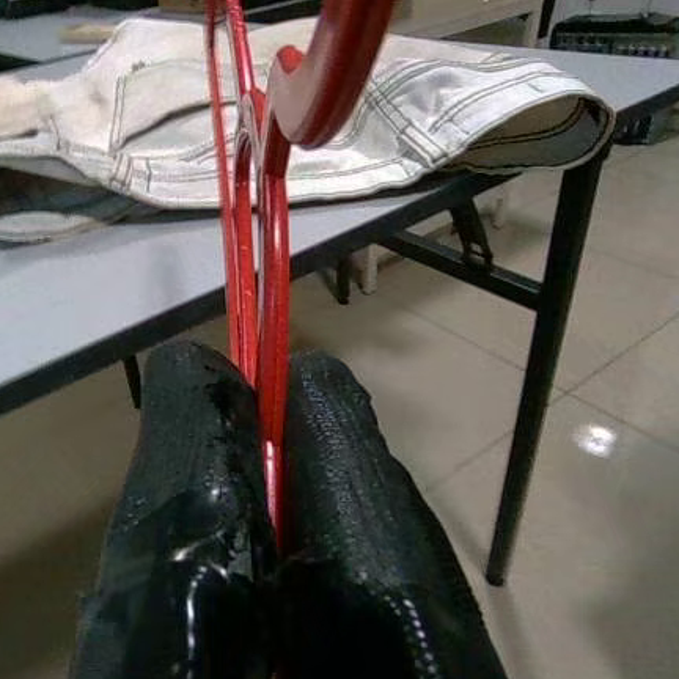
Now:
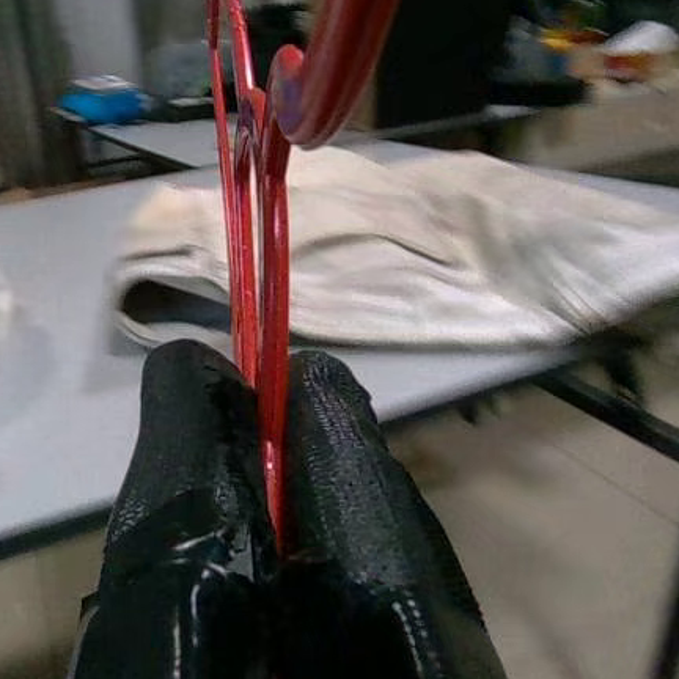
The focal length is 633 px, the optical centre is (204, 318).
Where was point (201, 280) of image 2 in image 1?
[50, 160]
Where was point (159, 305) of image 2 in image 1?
[7, 193]
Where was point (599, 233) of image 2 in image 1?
[444, 77]
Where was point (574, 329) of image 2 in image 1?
[427, 171]
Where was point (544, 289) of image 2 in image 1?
[397, 138]
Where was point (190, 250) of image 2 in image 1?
[35, 133]
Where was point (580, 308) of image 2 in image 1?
[432, 151]
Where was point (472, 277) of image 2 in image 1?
hidden
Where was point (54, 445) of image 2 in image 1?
out of view
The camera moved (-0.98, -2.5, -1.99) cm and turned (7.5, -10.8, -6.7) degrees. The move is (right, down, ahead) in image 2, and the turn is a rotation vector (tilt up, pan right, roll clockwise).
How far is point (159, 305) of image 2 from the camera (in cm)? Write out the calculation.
Match in image 1: (7, 193)
Lens distortion: small
Without the rotation = (7, 193) rotated by (-7.5, 10.8, 6.7) degrees = (144, 266)
Shift in y = 266 − 305 = -39 px
Pixels from centre = 266 − 318 = -52 px
Depth = (focal length × move down − pixels from centre × move ahead) ÷ shift = (633 × (-2.5) − (-52) × (-1.99)) ÷ (-39) = (-1582.5 − 103.48) ÷ (-39) = -1685.98 ÷ (-39) = 43.2 cm
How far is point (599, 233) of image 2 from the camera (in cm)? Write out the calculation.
Match in image 1: (444, 77)
Lens distortion: small
Without the rotation = (444, 77) rotated by (-7.5, 10.8, 6.7) degrees = (604, 187)
Shift in y = 187 − 233 = -46 px
Pixels from centre = 187 − 318 = -131 px
Depth = (focal length × move down − pixels from centre × move ahead) ÷ shift = (633 × (-2.5) − (-131) × (-1.99)) ÷ (-46) = (-1582.5 − 260.69) ÷ (-46) = -1843.19 ÷ (-46) = 40.1 cm
